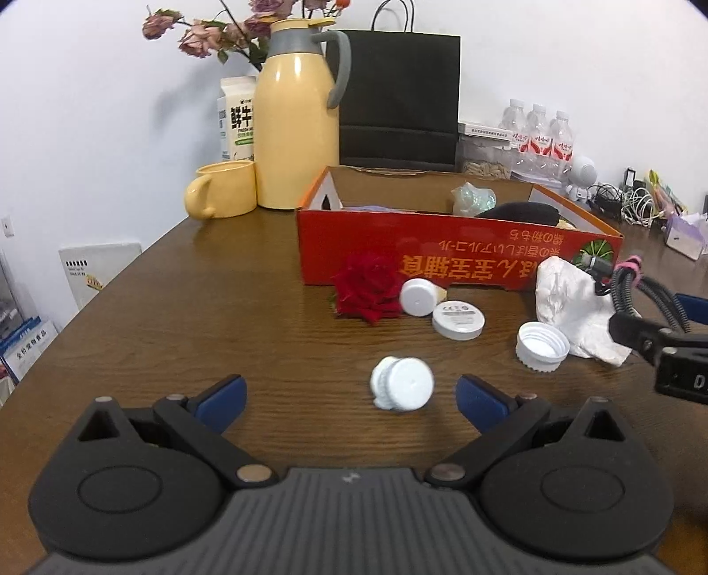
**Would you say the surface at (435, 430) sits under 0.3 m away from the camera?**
yes

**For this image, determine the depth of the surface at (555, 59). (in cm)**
52.6 cm

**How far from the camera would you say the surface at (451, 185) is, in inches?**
18.1 in

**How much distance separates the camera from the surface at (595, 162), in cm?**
64.7 cm

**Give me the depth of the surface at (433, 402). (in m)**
0.185 m

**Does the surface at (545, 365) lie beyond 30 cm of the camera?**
no

